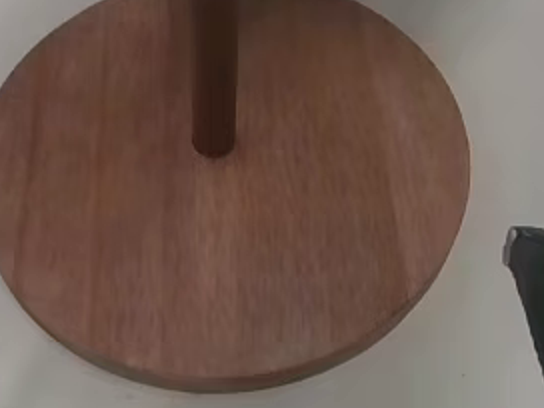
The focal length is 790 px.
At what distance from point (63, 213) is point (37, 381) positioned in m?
0.04

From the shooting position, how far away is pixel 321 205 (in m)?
0.21

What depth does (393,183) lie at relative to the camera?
0.683 feet

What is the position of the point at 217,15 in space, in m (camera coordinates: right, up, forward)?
(-0.012, 0.041, 0.169)

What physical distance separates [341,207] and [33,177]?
0.08m

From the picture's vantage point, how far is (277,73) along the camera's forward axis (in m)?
0.23

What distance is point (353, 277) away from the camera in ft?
0.64

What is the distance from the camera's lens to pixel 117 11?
245mm

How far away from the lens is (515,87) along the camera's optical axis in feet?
0.83

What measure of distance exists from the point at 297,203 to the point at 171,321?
45mm

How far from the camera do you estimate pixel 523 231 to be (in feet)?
0.35

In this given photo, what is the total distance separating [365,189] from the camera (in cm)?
20.8

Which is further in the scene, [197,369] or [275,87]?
[275,87]

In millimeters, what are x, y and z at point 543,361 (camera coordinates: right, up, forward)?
(33, -19, 102)

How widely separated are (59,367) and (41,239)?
0.03 m

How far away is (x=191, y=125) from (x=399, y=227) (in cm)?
6.2

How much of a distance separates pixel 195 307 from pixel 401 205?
0.191 ft

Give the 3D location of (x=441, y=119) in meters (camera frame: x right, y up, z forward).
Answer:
(0.045, 0.023, 0.219)

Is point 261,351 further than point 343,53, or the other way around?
point 343,53

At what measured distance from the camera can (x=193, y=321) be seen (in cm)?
19.0

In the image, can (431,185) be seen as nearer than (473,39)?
Yes
